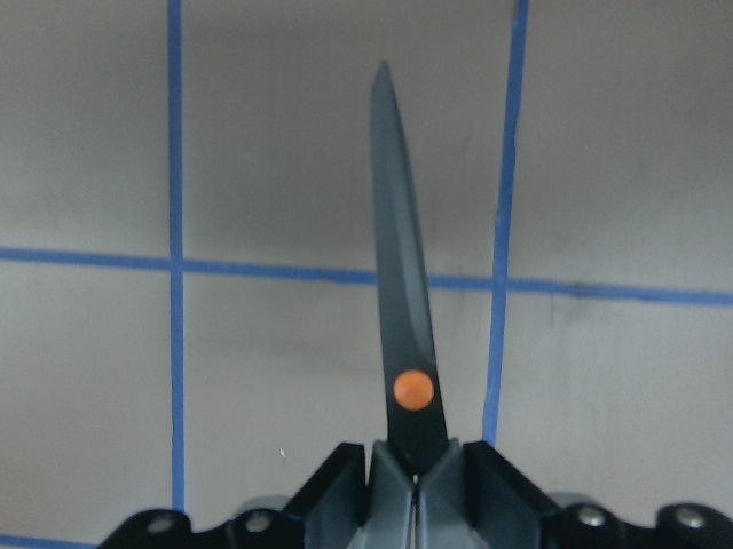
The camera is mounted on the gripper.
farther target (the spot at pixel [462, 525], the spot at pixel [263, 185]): spot at pixel [263, 185]
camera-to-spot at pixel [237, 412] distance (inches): 16
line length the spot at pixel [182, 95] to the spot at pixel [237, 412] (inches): 9
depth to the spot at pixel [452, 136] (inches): 15
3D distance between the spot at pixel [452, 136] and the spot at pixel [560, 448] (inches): 10
